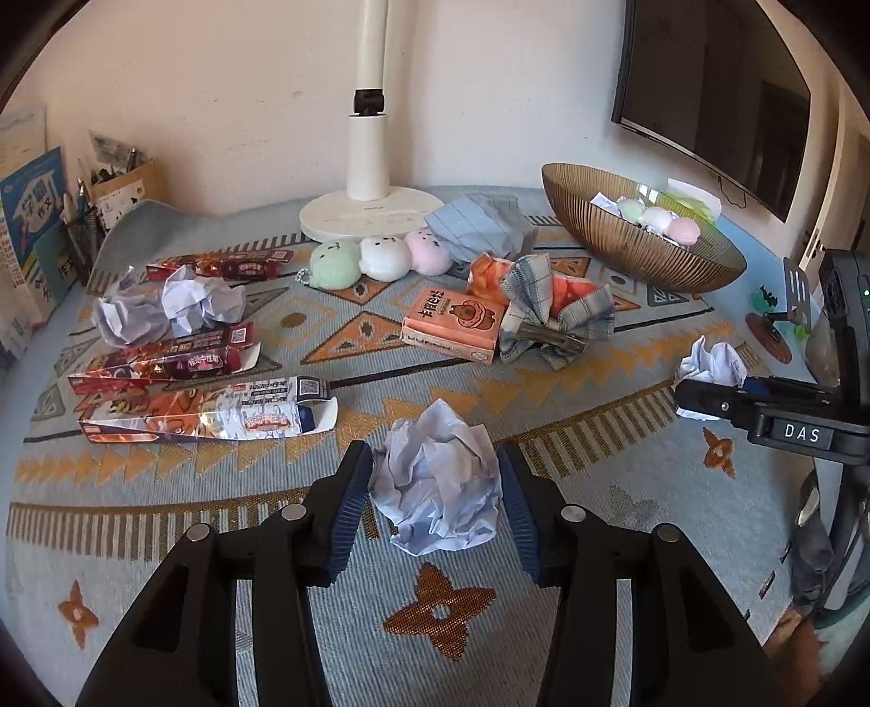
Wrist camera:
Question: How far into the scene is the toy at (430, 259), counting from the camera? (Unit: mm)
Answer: 243 millimetres

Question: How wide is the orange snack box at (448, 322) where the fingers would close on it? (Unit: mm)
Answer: 54 millimetres

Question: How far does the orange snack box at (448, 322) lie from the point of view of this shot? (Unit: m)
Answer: 0.192 metres

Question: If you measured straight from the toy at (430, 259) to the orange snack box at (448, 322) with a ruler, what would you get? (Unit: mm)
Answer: 76 millimetres

